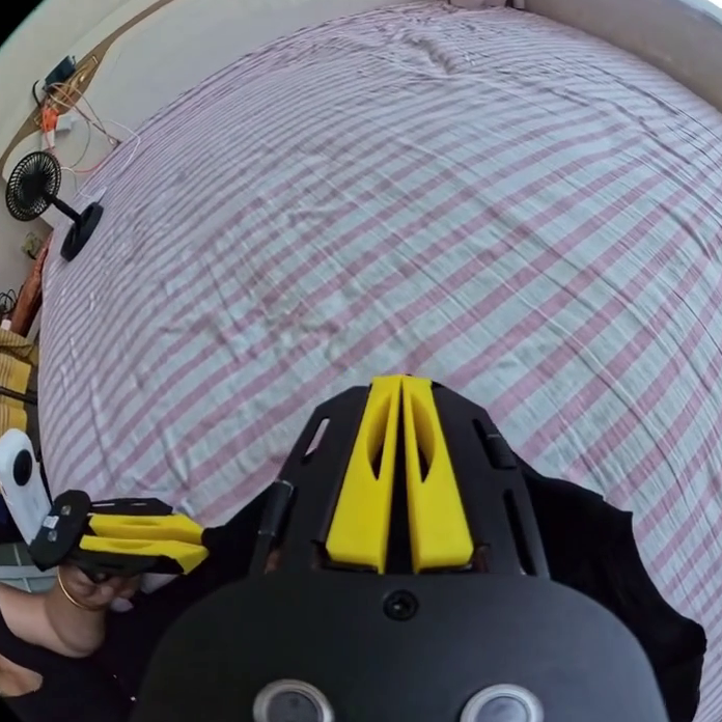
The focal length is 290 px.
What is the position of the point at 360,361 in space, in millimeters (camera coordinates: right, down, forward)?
(-1, 0, 294)

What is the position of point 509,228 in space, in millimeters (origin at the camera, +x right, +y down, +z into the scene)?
(170, -159, 293)

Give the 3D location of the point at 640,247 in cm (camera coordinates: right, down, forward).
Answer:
(33.5, -14.9, 23.3)

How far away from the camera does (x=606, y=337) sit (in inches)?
8.67

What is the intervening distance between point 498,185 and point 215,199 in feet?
1.554

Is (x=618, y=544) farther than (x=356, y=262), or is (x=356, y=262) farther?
(x=356, y=262)

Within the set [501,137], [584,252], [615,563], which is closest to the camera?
[615,563]

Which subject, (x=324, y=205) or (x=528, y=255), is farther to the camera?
(x=324, y=205)

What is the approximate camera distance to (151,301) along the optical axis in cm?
42.0

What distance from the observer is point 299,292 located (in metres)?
0.342

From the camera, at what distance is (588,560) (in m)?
0.157

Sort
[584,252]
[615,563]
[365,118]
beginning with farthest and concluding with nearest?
1. [365,118]
2. [584,252]
3. [615,563]

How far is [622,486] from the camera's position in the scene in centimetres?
17.2

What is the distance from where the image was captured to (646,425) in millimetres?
179

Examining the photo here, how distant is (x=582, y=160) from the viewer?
0.295 m

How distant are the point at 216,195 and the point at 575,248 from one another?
58.1cm

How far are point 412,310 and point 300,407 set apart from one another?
0.501 feet

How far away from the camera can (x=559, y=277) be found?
25.8 centimetres

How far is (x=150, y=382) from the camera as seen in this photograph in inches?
14.45

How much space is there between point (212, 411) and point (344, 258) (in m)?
0.240

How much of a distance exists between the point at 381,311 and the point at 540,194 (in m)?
0.266

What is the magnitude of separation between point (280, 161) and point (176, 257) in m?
0.244
